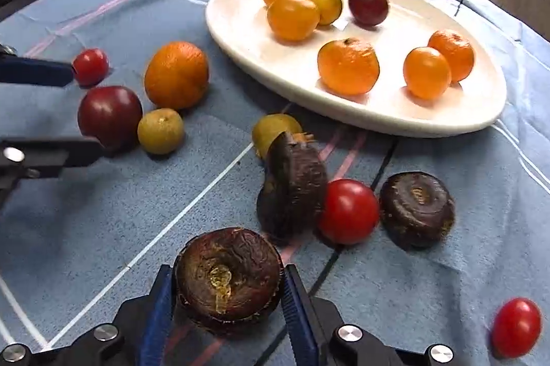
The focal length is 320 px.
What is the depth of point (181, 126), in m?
0.172
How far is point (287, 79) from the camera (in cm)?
15.8
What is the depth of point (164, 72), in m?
0.173
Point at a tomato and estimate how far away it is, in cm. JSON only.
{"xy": [348, 217], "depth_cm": 12.8}
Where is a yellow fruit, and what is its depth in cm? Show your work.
Position in the image: (160, 127)
Endpoints: (157, 109), (164, 154)
Apparent size = sqrt((164 - 157)^2 + (154 - 109)^2) = 46 px
True size ≈ 2.5 cm
Depth = focal length * true size / apparent size = 320 * 2.5 / 46 = 17.4 cm
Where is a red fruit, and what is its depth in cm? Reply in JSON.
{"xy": [108, 116], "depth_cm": 15.9}
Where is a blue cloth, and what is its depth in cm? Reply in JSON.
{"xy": [42, 294], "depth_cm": 12.9}
